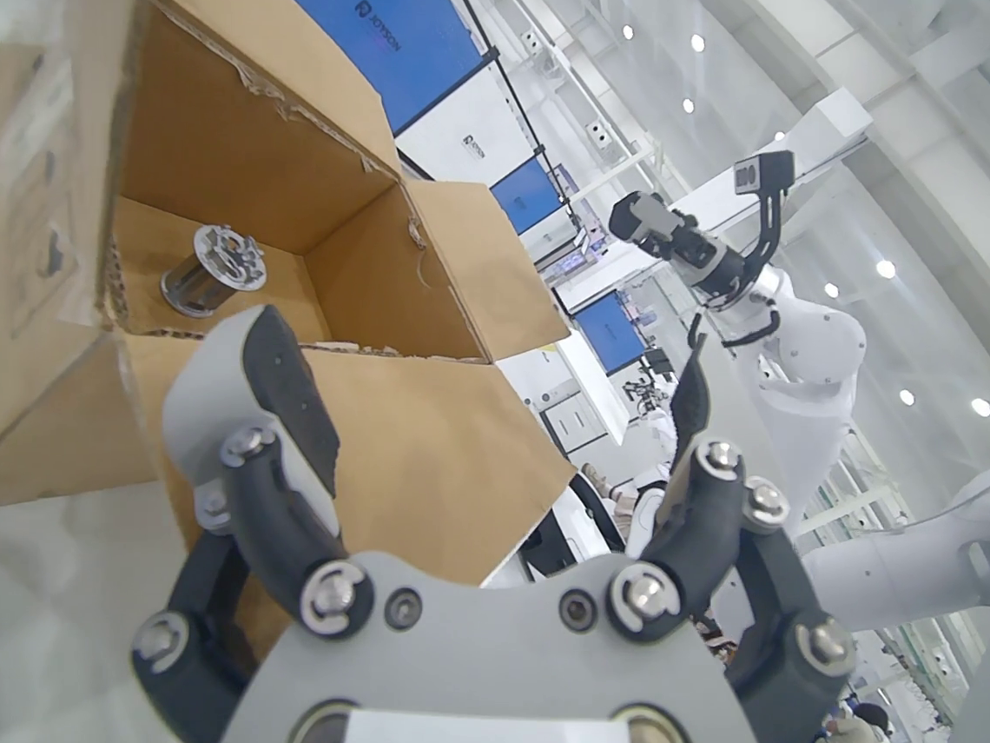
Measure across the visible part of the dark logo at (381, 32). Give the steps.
Real size ≈ 33.5 cm
Edges: (358, 1), (395, 50)
Apparent size = √((395 - 358)² + (50 - 1)²) = 61 px
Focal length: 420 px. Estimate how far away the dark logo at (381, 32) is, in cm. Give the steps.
Distance from the camera = focal length × real size / apparent size = 420 × 33.5 / 61 = 230.7 cm
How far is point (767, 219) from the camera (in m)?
0.402
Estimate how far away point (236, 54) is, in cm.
27.1
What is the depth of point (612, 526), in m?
1.955
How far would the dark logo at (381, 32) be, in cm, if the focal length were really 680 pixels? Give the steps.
Distance from the camera = focal length × real size / apparent size = 680 × 33.5 / 61 = 373.4 cm
